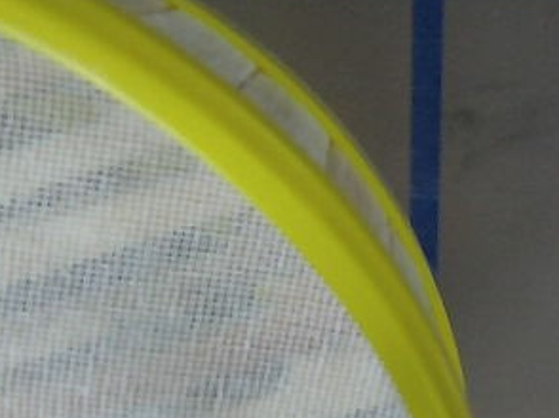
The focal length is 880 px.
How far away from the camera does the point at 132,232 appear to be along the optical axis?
15.3 centimetres

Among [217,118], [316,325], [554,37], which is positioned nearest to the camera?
[217,118]

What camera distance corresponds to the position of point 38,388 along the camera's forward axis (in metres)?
0.17

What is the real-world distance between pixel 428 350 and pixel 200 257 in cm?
5.1

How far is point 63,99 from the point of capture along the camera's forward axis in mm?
143

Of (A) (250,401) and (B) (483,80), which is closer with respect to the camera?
(A) (250,401)

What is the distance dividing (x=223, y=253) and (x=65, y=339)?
3.6cm

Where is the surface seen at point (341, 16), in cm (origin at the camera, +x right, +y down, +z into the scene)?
(1.8, -5.6, 25.7)

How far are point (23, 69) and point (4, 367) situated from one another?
0.06m

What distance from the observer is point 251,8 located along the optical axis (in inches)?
10.20

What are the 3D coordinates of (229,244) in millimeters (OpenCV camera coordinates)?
(-8, 6, 149)

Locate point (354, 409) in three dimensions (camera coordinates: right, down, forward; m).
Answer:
(0.013, 0.036, 0.156)

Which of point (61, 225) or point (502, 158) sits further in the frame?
point (502, 158)

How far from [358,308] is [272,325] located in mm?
42

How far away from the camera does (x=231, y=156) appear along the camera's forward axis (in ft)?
0.35

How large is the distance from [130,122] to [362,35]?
0.13 meters

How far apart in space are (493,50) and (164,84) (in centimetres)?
17.5

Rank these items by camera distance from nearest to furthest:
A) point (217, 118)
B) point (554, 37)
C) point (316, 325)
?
1. point (217, 118)
2. point (316, 325)
3. point (554, 37)

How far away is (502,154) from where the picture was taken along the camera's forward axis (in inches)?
10.54

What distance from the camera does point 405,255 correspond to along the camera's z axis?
0.419 ft

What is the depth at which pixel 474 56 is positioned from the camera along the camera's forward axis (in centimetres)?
25.9

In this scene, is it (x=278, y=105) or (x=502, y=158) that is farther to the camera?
(x=502, y=158)

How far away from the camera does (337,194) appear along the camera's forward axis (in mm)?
110
